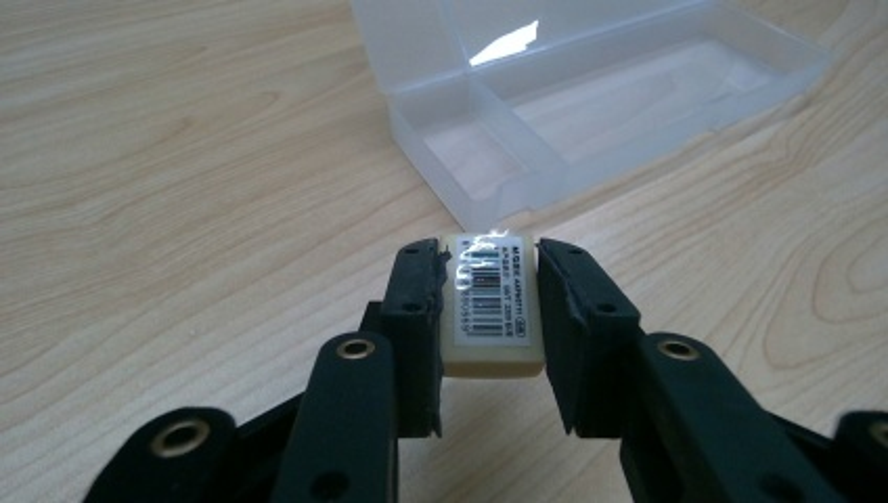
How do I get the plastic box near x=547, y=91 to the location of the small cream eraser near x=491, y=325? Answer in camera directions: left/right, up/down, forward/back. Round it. left by 4 cm, down by 10 cm and back by 14 cm
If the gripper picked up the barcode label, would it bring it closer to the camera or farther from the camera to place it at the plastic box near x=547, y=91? farther
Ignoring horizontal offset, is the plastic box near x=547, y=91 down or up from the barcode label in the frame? up
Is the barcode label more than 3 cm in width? no
